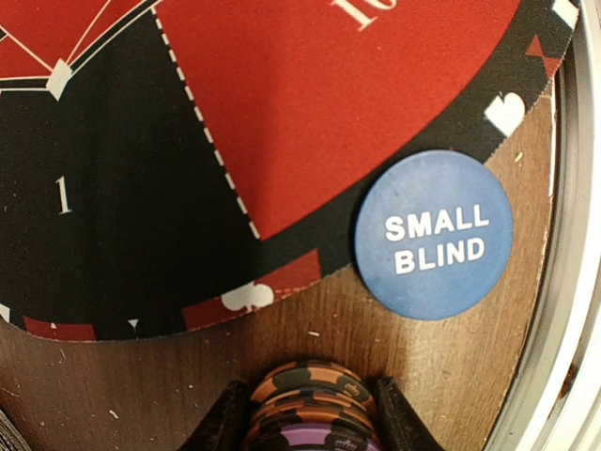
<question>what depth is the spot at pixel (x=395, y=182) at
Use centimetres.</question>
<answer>7.8 cm</answer>
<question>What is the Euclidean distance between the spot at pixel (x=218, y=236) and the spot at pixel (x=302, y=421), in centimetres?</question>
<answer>5.4 cm</answer>
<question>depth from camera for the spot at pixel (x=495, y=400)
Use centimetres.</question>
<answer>9.2 cm</answer>
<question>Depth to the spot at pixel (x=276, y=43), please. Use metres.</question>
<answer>0.078 m</answer>
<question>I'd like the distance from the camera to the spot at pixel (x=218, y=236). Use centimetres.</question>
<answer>8.7 cm</answer>
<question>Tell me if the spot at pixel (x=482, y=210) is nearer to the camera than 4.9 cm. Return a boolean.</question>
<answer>False</answer>
